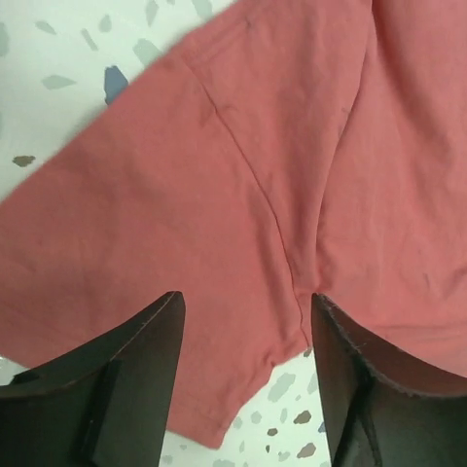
The lateral correction needed for the cloth at (x=343, y=150) is to the right.
The forward distance from the fingertips along the tool axis to the cloth at (x=343, y=150) is 0.180 metres.
